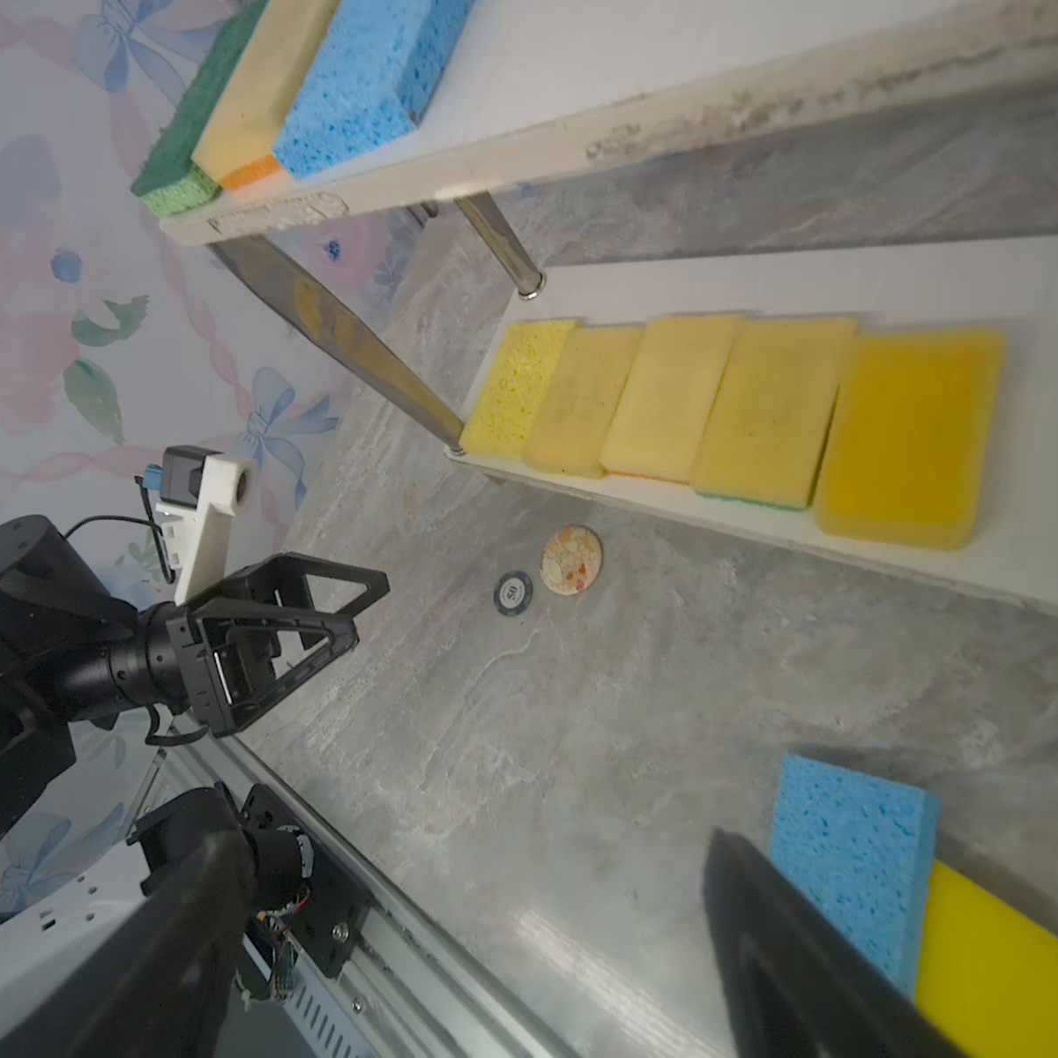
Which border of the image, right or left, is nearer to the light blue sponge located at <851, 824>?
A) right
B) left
A)
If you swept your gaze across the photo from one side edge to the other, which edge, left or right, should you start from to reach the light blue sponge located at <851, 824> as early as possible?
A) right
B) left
A)
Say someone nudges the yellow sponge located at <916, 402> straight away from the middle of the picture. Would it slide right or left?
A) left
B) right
B)
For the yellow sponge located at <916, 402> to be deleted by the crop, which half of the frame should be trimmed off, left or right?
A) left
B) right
B)
